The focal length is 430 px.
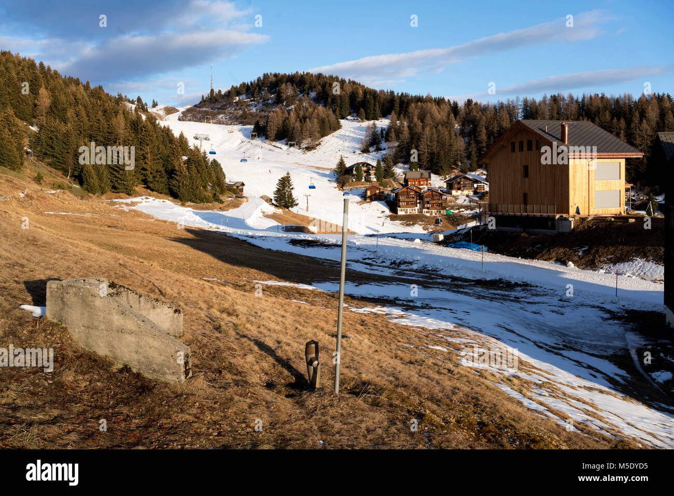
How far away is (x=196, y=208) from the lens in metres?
72.4

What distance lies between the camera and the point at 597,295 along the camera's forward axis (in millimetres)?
23922

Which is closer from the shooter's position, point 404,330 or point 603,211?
point 404,330

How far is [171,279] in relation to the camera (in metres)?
17.2

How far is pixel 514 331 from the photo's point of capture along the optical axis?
1827 centimetres

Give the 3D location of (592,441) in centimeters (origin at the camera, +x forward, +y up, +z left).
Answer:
(902, -411, -542)

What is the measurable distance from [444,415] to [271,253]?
30.6 m

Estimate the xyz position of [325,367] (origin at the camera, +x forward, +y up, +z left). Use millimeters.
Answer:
(11477, -3216, 301)

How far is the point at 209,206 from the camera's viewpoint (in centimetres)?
7600

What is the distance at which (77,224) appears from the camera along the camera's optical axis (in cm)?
3603

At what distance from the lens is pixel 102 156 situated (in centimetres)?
7494

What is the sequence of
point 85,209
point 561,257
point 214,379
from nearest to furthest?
point 214,379 → point 561,257 → point 85,209

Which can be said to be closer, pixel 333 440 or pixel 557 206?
pixel 333 440

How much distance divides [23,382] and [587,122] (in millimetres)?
48521

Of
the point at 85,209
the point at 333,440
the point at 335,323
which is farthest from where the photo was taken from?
the point at 85,209

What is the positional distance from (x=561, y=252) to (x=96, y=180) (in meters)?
64.2

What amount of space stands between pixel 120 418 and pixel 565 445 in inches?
336

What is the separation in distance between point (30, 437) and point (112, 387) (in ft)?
6.97

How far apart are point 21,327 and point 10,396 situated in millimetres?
2610

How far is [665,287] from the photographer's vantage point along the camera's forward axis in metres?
20.0

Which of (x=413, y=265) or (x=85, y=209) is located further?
(x=85, y=209)

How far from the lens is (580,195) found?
37.8 m

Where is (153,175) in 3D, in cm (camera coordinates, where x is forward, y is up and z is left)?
(7931, 1353, 3426)
